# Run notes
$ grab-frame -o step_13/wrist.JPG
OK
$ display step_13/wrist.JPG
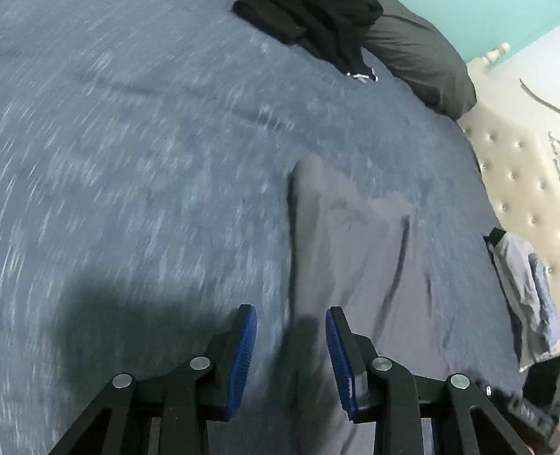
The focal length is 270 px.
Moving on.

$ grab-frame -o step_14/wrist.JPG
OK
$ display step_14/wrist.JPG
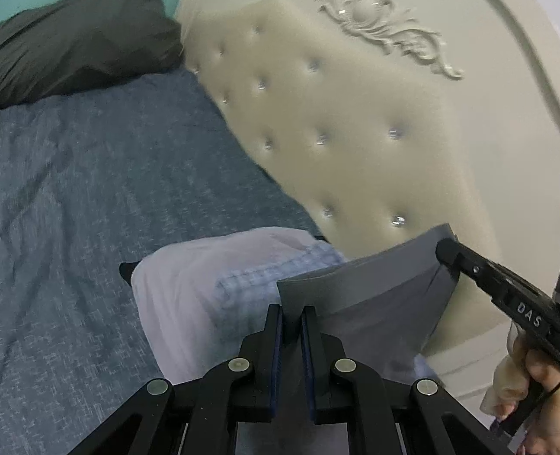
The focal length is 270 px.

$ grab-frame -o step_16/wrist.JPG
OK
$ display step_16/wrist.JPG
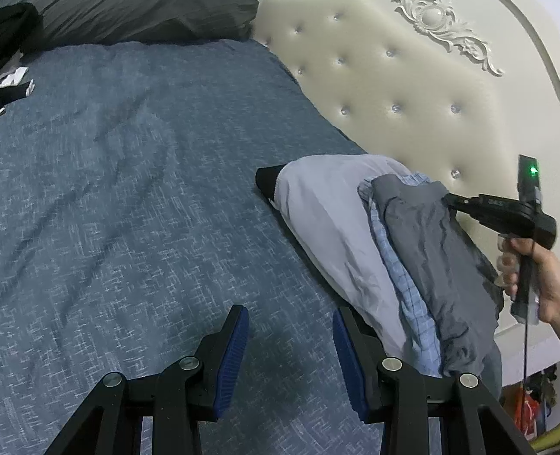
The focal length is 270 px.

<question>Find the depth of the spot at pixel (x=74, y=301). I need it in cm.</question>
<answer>19.5 cm</answer>
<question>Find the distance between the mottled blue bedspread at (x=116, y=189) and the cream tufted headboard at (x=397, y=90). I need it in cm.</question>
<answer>57.2 cm</answer>
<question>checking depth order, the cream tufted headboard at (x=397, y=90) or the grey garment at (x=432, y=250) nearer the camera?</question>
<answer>the grey garment</answer>
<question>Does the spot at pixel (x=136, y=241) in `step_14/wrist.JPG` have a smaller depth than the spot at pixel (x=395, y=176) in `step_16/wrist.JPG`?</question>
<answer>no</answer>
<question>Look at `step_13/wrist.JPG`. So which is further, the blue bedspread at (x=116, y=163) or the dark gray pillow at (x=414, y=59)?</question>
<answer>the dark gray pillow</answer>
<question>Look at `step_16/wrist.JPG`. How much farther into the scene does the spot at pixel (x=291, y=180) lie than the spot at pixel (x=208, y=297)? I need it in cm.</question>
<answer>5.9 cm</answer>
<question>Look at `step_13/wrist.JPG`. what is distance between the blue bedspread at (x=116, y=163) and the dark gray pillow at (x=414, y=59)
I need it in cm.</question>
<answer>90.4 cm</answer>
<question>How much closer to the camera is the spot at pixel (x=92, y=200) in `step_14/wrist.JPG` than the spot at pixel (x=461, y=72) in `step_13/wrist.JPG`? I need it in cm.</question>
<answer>34.0 cm</answer>
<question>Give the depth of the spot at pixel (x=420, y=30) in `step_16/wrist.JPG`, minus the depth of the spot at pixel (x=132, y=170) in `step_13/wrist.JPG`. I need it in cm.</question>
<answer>29.0 cm</answer>
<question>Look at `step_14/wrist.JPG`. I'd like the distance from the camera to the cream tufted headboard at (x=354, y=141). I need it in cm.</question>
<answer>41.2 cm</answer>
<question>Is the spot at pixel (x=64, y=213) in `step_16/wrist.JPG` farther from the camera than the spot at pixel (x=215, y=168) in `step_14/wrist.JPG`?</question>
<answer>no</answer>
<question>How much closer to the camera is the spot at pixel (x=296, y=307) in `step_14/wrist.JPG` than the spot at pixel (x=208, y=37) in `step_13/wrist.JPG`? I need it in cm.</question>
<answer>10.5 cm</answer>
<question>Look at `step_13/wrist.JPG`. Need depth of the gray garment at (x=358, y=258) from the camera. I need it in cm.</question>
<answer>20.4 cm</answer>
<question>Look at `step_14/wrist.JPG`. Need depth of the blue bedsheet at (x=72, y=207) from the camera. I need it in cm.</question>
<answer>34.0 cm</answer>
